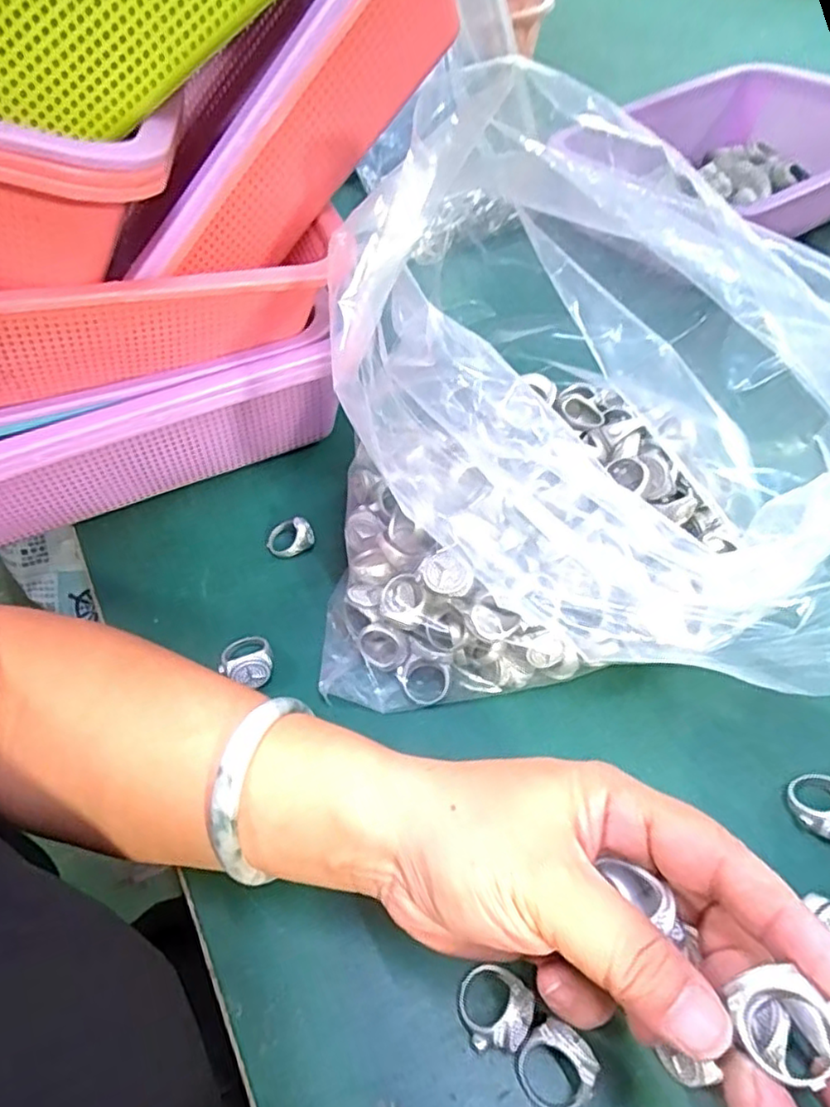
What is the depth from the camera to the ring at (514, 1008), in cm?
23.4
